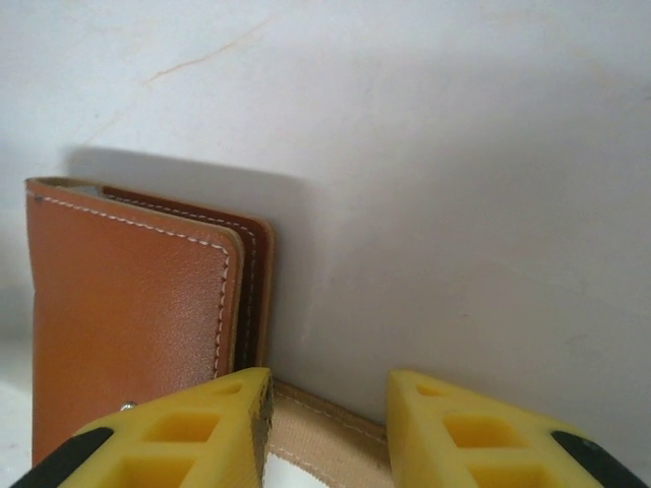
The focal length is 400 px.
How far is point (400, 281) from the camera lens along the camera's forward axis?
0.289 feet

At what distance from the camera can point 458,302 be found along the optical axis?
0.084 metres

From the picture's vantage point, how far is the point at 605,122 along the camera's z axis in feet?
0.228

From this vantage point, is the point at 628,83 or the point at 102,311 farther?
the point at 102,311

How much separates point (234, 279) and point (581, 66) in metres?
0.075

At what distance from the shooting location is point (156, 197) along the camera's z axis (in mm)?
105

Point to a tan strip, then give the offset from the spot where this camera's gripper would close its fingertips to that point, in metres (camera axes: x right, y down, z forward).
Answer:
(315, 437), offset (-0.003, 0.012, 0.000)

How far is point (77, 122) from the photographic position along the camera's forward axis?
4.59 inches

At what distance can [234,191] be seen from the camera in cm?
10.0

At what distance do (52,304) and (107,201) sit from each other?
0.039 metres

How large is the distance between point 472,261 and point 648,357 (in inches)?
1.38

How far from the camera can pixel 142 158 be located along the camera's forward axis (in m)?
0.109

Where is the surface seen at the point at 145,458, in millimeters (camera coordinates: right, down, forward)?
(-26, 31, 58)

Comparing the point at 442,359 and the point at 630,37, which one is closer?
the point at 630,37

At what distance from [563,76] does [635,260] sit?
0.036m

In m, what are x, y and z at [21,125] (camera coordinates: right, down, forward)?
(-0.096, -0.038, 0.126)

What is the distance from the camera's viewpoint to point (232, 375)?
3.33 inches
